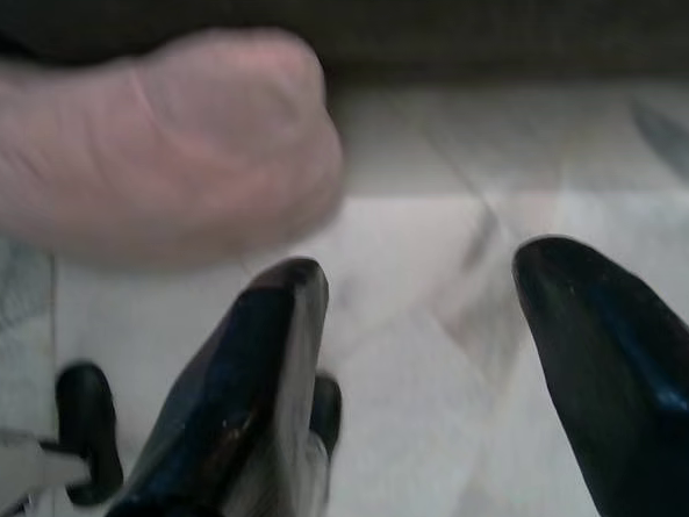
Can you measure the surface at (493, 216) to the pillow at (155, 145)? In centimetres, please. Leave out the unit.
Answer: 46.5
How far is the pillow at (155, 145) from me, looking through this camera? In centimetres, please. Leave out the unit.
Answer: 37.7
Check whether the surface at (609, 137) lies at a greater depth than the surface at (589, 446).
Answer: yep
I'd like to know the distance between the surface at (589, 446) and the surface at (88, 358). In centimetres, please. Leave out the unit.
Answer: 71.7
